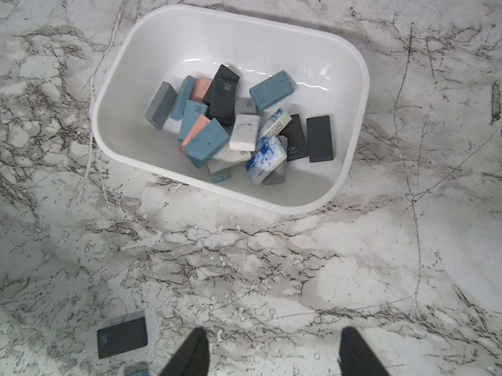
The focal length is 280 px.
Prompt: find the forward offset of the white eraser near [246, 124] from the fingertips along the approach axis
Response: 22.4 centimeters more.

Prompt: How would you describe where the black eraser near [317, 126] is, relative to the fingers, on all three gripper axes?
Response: About 4.2 centimeters to the right, 1.0 centimeters up and 23.3 centimeters forward.

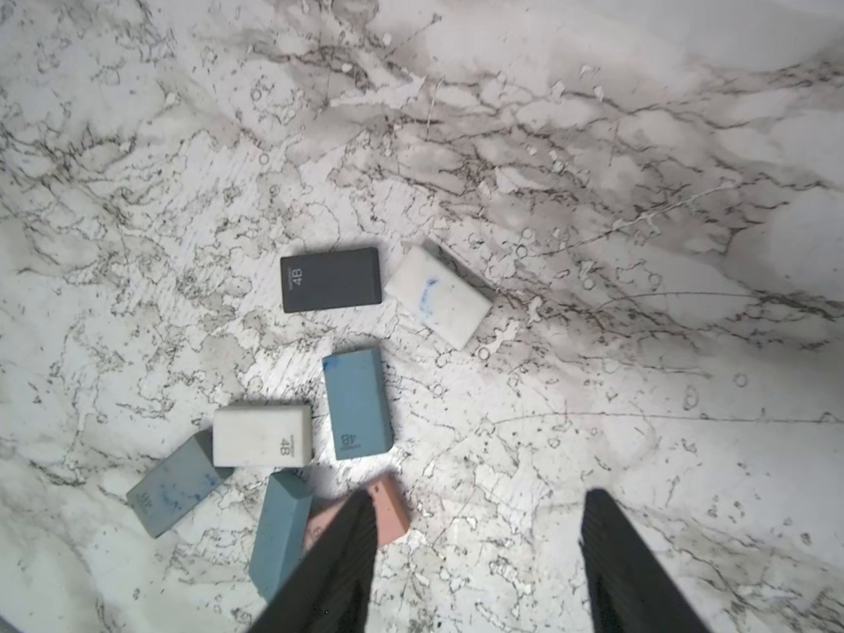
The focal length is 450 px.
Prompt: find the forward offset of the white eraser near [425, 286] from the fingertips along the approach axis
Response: 11.5 centimeters more.

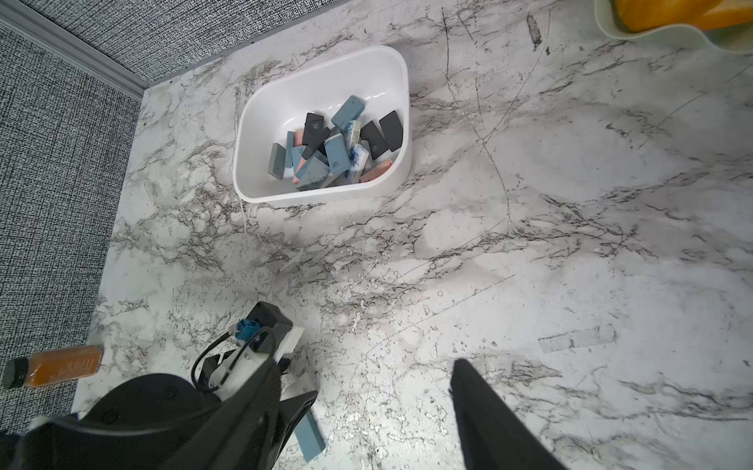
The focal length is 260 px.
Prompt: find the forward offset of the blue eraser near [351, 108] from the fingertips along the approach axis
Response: 33.7 centimeters more.

